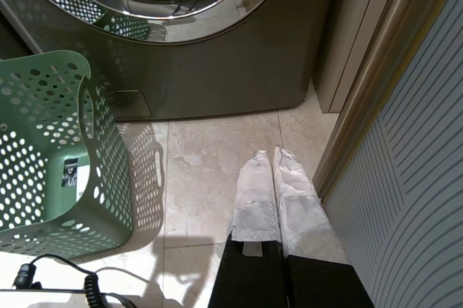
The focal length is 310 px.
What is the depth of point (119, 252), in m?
0.752
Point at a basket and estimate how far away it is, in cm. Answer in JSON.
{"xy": [12, 157], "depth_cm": 71.3}
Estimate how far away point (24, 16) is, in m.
0.613
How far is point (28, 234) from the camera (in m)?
0.506
